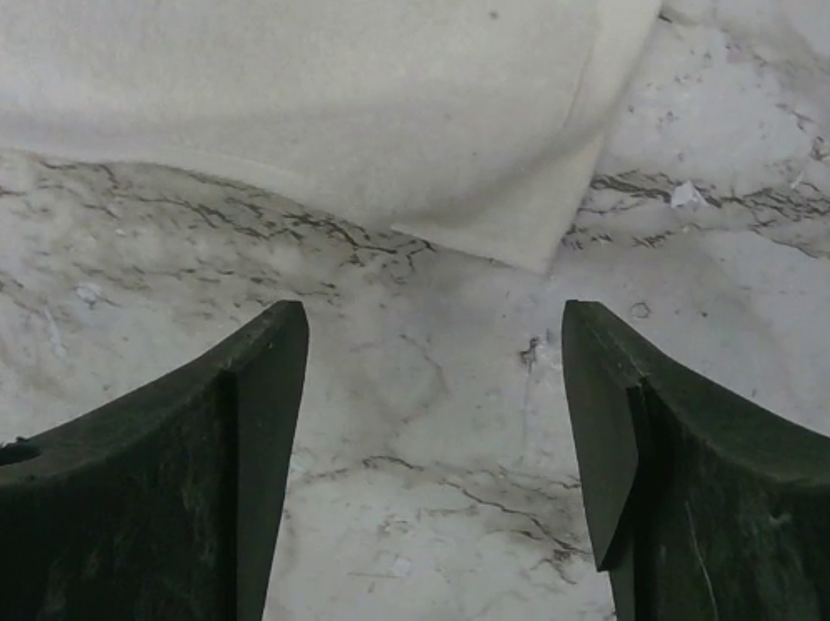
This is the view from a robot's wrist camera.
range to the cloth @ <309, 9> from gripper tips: 100 millimetres
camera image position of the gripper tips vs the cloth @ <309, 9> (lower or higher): lower
